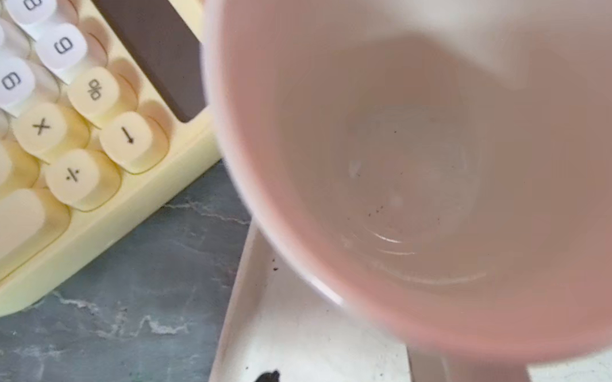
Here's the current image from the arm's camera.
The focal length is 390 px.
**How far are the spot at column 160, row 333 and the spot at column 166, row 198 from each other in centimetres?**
5 centimetres or so.

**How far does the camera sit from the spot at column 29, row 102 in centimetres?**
The spot at column 29, row 102 sits about 15 centimetres away.

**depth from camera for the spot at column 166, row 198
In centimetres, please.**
15 centimetres.

